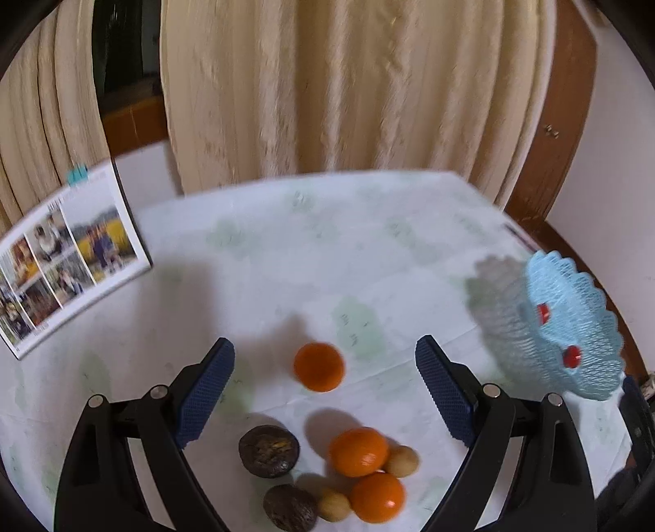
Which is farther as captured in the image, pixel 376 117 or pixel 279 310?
pixel 376 117

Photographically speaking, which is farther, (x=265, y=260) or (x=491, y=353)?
(x=265, y=260)

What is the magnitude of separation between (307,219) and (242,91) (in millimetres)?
323

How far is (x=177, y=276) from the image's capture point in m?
0.25

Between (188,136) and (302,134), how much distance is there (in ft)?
0.90

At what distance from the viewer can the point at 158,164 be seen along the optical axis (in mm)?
492

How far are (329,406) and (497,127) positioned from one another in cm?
95.0

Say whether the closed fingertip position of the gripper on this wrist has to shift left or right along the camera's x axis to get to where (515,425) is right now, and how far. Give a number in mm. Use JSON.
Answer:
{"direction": "right", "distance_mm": 56}

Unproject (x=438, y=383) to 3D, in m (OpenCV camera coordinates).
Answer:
(0.044, 0.044, 0.084)

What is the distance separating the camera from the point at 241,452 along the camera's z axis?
130 millimetres

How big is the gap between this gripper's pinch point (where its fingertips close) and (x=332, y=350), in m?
0.05

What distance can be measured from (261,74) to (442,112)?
52.1 cm

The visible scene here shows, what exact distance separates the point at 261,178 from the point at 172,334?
0.41 meters

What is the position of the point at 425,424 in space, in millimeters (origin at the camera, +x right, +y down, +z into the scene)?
(80, 124, 161)

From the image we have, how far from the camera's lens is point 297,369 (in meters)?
0.17

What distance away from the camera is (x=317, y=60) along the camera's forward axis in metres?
0.39

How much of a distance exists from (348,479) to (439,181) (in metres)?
0.50

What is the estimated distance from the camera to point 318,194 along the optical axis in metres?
0.36

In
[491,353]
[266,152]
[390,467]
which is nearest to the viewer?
[390,467]

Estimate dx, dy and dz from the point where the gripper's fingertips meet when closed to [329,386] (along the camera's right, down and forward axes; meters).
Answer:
(0.004, 0.047, 0.034)

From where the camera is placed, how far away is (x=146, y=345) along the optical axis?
0.19 meters

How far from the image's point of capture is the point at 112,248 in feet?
0.70

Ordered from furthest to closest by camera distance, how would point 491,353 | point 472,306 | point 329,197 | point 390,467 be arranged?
1. point 329,197
2. point 472,306
3. point 491,353
4. point 390,467

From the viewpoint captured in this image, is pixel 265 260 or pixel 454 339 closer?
pixel 454 339

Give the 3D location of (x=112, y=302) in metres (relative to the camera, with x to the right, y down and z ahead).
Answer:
(-0.248, 0.038, 0.215)

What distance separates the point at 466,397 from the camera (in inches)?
2.54

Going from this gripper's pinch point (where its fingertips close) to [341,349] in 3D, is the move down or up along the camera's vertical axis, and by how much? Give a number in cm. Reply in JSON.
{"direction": "down", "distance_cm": 3.3}
